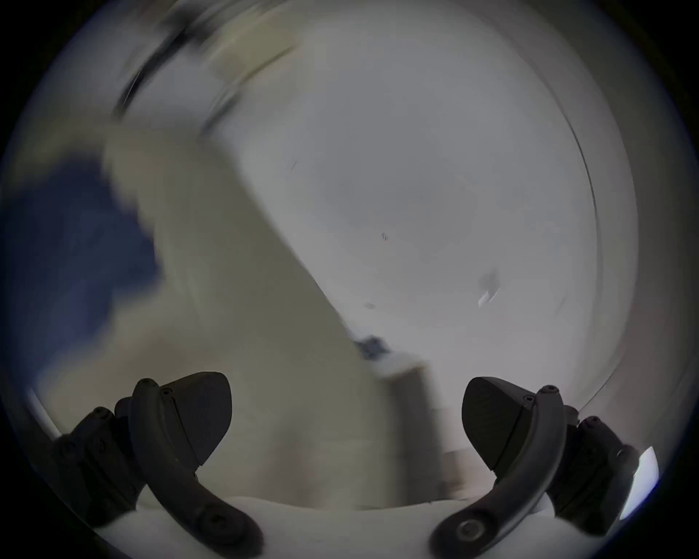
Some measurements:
<question>Hey, which is nearer the camera, the spot at (251,317) or the spot at (357,218)?</question>
<answer>The spot at (251,317) is closest.</answer>
<question>Please report the distance between the lens and the spot at (363,197). I need it in millimetres.</question>
<answer>1026 mm.</answer>
<question>Is the spot at (423,133) more than 1700 mm from where the picture was taken?</question>
<answer>nope</answer>
